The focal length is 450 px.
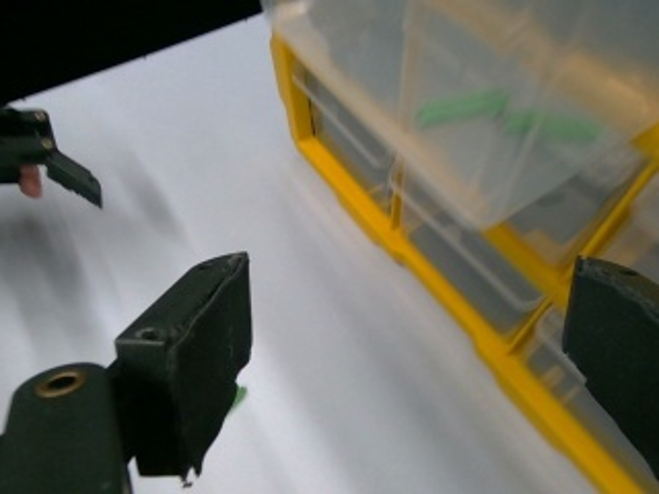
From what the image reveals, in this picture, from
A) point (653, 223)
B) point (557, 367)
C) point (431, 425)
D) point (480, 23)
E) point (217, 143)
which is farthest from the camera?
point (217, 143)

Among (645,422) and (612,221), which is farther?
(612,221)

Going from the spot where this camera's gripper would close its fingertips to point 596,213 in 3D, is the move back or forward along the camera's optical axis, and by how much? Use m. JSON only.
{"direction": "forward", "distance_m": 0.050}

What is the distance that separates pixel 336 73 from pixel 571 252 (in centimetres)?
16.8

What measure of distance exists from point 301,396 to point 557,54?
9.75 inches

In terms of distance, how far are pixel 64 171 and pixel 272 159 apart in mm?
169

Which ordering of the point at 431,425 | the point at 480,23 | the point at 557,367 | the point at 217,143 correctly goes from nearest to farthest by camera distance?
the point at 480,23
the point at 557,367
the point at 431,425
the point at 217,143

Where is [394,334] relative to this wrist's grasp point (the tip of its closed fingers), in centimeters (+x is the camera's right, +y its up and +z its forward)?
(2.9, -5.6, 20.7)

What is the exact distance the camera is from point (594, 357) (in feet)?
0.281

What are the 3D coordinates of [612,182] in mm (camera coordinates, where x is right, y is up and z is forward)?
(98, 23, 148)

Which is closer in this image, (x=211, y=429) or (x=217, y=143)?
(x=211, y=429)

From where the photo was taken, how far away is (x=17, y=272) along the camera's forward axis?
14.72 inches

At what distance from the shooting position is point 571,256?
186mm

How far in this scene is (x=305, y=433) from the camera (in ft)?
0.948

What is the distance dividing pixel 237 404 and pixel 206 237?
14.1 cm

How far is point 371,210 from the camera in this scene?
0.349 m

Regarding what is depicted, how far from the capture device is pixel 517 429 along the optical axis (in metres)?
0.277

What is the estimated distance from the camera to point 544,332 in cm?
21.3

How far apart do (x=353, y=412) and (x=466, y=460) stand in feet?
0.250

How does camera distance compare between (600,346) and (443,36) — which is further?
(443,36)

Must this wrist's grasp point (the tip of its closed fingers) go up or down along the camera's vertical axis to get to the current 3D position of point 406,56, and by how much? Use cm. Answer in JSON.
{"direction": "up", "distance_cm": 9.5}

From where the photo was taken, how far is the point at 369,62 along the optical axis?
0.241 meters

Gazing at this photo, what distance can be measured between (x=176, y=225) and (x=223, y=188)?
5.2 centimetres

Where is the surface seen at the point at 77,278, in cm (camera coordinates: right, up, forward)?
(-19.7, -2.5, 36.7)

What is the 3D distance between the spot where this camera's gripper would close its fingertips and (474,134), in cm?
10.3

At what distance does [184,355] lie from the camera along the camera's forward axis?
0.068 metres

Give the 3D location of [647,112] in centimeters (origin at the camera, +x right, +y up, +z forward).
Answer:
(9.0, 3.8, 11.9)
